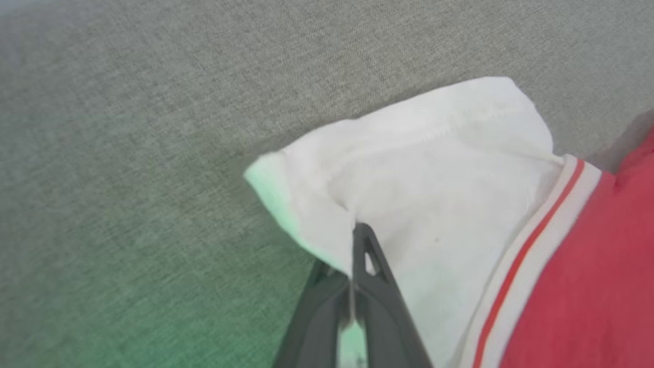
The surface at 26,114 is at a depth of 0.117 m.
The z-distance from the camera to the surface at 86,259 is 0.108 m.
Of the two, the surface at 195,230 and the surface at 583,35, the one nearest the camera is the surface at 195,230.
